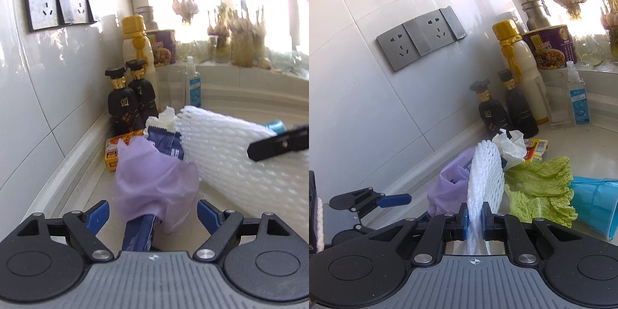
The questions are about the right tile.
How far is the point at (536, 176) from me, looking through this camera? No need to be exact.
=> Approx. 0.24 m.
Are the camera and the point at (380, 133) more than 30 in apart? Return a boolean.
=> False
